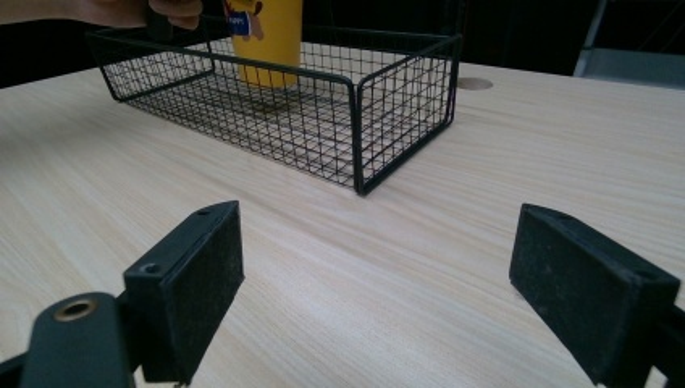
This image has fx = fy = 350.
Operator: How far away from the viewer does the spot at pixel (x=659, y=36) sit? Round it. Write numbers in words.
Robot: one hundred fifty-eight centimetres
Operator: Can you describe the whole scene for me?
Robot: Two dark gripper jaws stand open in the foreground over a pale wood-grain tabletop. Beyond them is a black wire mesh basket with a yellow, cup-like object at it, and part of a person's hand shows at the upper left. The background is mostly dark.
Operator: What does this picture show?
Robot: An open robot gripper is over a light wood-grain table, with a black wire basket and a yellow object further back.
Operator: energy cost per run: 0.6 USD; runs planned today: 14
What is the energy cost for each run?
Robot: The energy cost per run is 0.6 USD.
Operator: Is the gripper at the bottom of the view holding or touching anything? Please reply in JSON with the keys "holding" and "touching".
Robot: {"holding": null, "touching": null}
